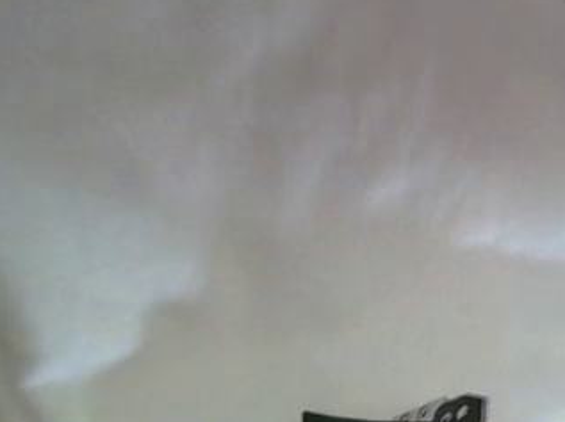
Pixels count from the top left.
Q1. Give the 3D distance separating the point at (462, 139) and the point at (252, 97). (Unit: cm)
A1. 5.3 centimeters.

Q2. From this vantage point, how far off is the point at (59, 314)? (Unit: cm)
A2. 15.0 centimeters.

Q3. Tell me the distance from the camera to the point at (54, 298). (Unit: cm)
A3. 14.8 centimeters.

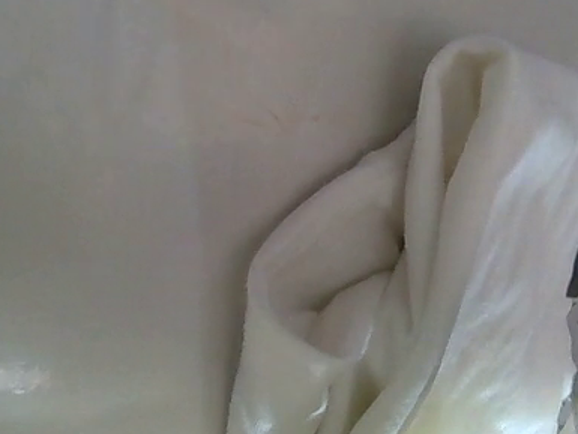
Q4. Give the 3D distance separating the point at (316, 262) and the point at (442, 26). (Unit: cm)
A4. 7.4 centimeters.

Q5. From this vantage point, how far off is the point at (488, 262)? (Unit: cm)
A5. 19.1 centimeters.

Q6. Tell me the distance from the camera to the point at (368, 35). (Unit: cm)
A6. 14.7 centimeters.

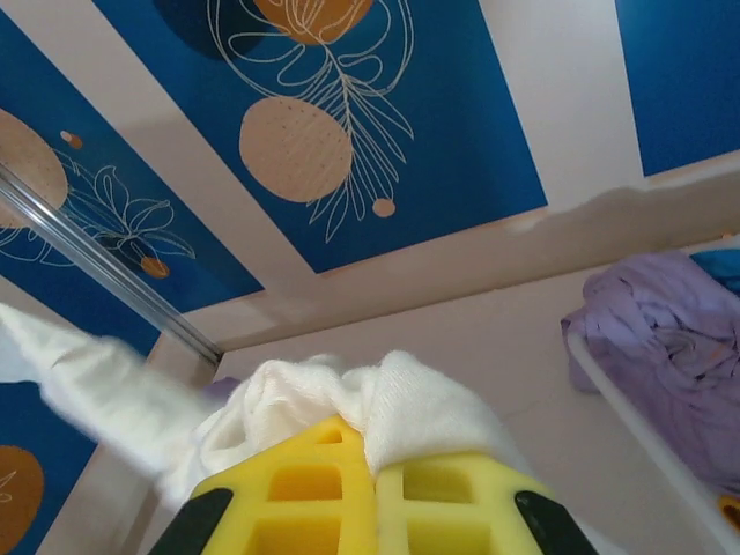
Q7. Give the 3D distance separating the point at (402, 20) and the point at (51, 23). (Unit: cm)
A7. 45.5 centimeters.

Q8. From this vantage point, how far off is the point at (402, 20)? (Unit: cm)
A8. 51.2 centimeters.

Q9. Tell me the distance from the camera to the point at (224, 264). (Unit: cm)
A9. 86.6 centimeters.

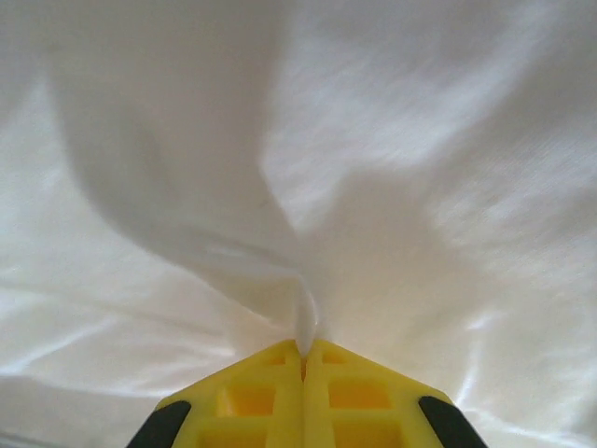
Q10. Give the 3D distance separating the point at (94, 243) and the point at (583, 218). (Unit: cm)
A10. 11.9 centimeters.

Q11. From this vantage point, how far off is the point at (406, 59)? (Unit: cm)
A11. 6.5 centimeters.

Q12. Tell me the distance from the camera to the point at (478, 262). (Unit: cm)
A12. 9.1 centimeters.

